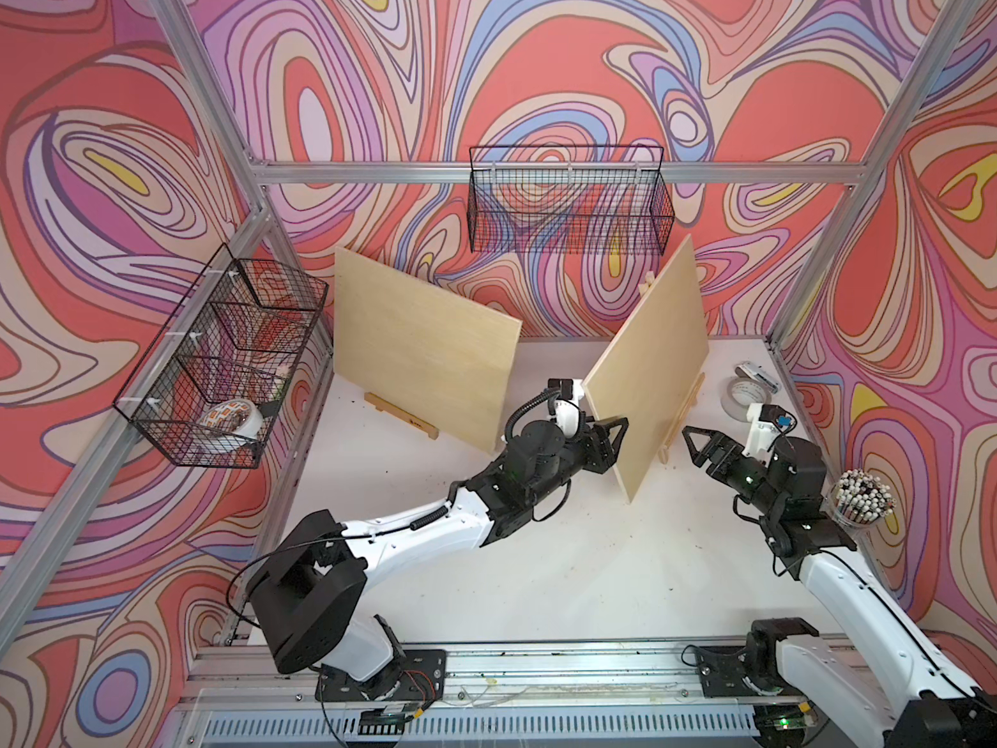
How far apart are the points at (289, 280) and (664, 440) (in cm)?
90.6
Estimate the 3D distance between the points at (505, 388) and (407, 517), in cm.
39.4
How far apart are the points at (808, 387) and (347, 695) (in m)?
1.144
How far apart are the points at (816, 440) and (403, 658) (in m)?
0.977
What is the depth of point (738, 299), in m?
1.179
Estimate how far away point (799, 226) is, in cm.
101.9
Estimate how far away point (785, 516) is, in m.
0.630
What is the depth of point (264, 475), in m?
0.982
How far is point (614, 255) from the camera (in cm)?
109.6
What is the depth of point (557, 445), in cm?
59.0
